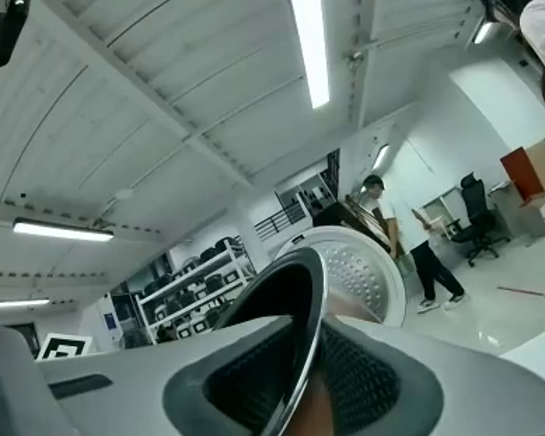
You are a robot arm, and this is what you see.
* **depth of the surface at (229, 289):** 9.6 feet
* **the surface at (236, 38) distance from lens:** 4.5 feet
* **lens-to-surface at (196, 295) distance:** 10.3 feet
